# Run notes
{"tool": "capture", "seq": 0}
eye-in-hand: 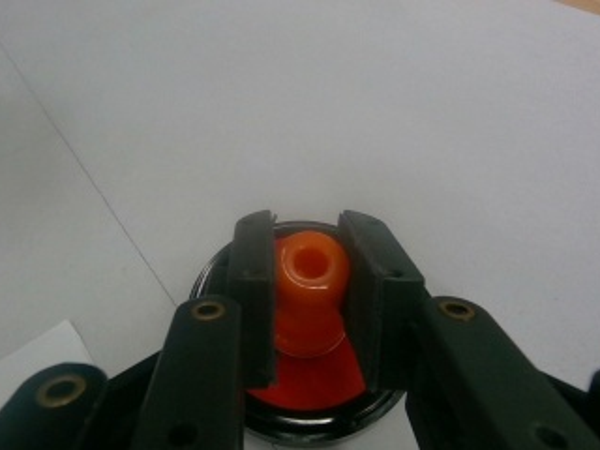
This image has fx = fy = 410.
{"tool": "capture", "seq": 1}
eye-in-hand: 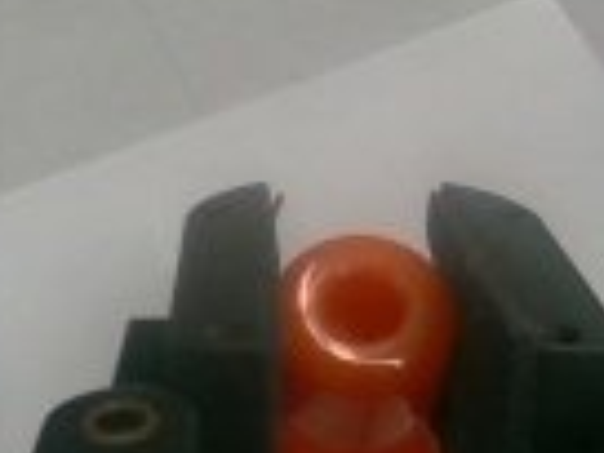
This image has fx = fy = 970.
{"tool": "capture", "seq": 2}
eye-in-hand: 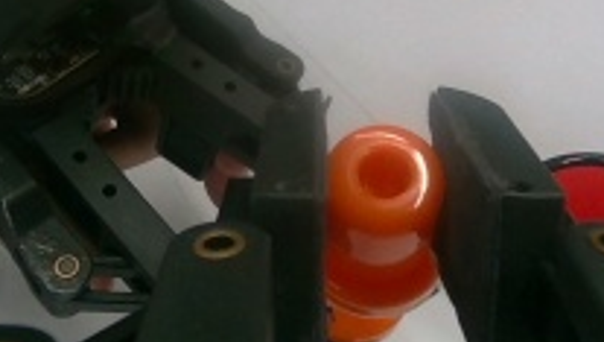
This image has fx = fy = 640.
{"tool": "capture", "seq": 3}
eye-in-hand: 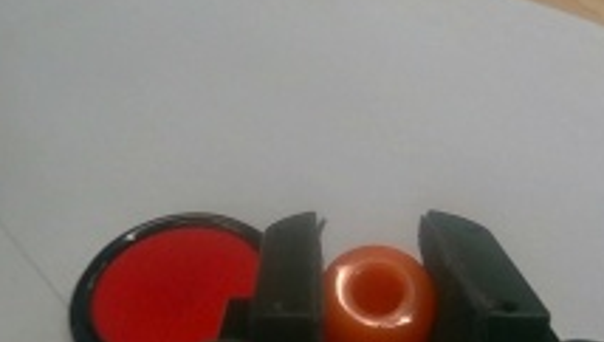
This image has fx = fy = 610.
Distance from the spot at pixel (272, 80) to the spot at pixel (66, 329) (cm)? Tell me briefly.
approx 15.8 centimetres
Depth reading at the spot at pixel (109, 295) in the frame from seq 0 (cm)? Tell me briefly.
13.3 centimetres.
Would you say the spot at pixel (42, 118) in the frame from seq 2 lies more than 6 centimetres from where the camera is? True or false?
true
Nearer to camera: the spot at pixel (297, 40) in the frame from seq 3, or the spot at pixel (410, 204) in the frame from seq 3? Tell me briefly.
The spot at pixel (410, 204) in the frame from seq 3 is closest.
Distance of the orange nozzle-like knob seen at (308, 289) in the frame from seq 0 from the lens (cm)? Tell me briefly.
Roughly 9.1 centimetres from the viewpoint.
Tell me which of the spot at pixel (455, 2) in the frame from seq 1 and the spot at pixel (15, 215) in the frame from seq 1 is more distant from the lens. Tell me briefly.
I'd go with the spot at pixel (455, 2) in the frame from seq 1.
